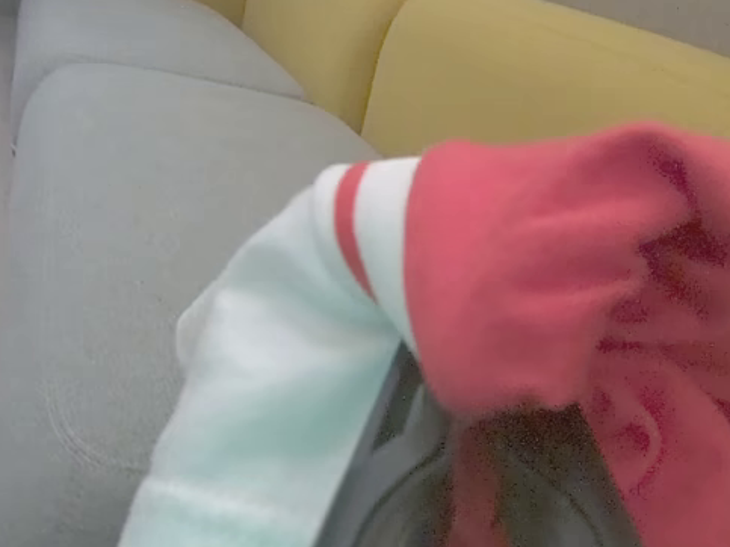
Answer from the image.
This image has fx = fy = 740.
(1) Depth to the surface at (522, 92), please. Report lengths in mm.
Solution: 1052 mm
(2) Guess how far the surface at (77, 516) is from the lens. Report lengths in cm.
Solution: 49.3 cm
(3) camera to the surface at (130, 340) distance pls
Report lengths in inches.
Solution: 23.4 in
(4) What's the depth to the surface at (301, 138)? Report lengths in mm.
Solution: 1207 mm
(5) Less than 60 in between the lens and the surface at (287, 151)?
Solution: Yes
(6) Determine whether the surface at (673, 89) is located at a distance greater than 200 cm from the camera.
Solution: No
